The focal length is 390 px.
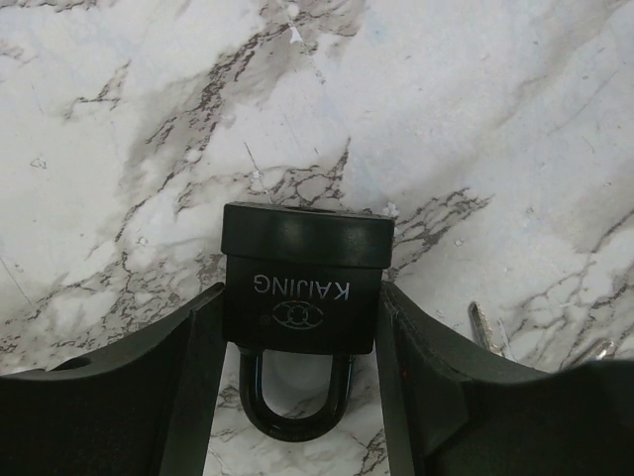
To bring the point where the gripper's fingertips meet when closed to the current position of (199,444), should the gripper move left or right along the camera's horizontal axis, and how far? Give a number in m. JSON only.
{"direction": "left", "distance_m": 0.026}

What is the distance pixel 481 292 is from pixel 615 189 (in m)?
0.064

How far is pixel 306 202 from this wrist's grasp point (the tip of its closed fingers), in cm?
3.4

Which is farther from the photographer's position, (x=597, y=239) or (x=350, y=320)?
(x=597, y=239)

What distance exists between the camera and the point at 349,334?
0.130 meters

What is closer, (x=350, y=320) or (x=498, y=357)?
(x=498, y=357)

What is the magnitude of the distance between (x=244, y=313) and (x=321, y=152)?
0.220 ft

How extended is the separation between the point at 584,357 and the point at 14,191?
23.7cm

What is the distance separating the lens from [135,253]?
0.507 feet

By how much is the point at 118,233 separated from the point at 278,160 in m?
0.071

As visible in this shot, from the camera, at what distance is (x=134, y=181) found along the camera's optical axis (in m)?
0.152

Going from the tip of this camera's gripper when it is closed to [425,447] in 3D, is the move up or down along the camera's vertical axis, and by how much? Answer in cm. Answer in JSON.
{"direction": "down", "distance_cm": 2.2}

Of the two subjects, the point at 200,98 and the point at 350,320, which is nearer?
the point at 350,320

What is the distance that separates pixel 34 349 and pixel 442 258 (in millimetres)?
171

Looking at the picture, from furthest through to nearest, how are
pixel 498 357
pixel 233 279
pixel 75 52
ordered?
pixel 75 52
pixel 233 279
pixel 498 357

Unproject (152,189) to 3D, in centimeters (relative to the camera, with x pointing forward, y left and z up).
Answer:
(15.2, 6.6, 2.1)

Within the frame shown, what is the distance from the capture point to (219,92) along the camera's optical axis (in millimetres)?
149

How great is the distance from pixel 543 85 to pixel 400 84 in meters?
0.054

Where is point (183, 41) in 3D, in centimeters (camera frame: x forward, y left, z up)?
(14.8, 5.2, 7.7)

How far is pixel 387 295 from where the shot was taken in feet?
0.418

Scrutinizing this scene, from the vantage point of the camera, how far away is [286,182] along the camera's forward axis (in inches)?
5.94

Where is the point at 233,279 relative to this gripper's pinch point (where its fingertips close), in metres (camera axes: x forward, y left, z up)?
(-0.021, 0.022, 0.007)

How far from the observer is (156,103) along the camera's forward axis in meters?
0.150

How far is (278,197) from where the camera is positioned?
0.151 metres

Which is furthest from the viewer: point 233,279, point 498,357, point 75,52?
point 75,52

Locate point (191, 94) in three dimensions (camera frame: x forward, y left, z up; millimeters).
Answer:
(149, 50, 57)

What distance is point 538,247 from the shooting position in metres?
0.150
